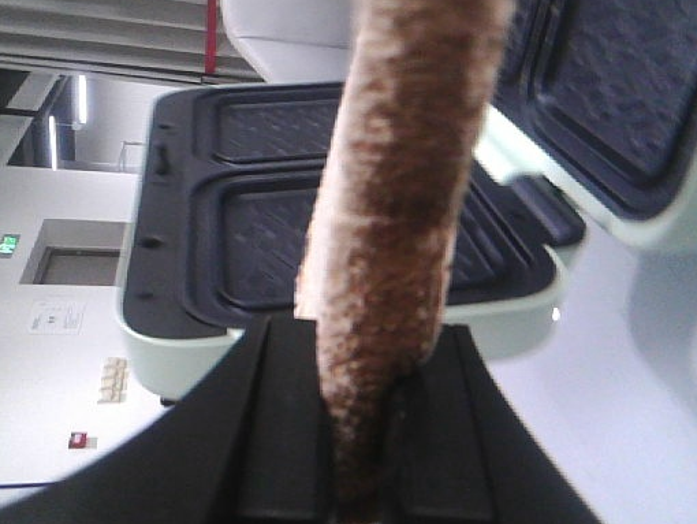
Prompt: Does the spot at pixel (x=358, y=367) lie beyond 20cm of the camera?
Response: nope

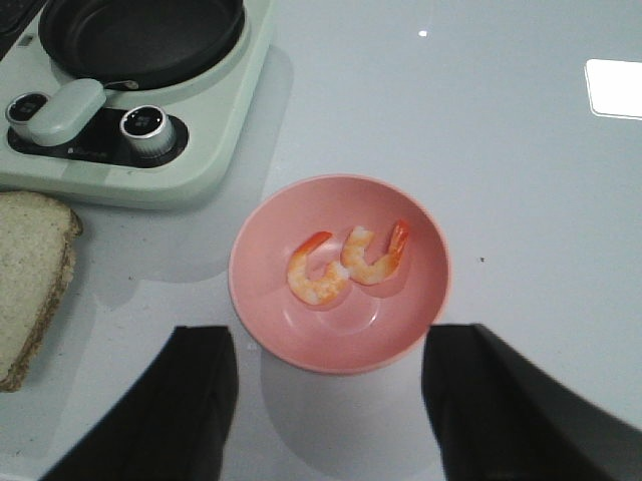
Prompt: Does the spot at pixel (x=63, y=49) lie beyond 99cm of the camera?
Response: nope

